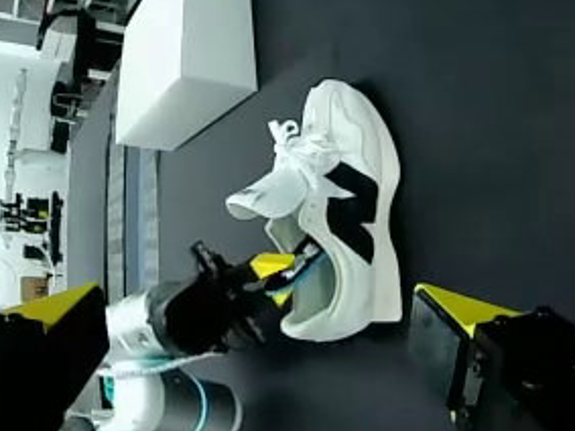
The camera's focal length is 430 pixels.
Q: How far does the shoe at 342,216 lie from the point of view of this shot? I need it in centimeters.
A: 42.2
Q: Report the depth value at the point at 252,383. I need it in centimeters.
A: 67.5
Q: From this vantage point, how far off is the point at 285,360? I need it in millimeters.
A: 606
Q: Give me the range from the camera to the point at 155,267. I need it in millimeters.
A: 1054
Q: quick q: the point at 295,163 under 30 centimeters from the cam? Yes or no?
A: No.
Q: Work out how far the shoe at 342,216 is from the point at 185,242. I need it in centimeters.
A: 55.5
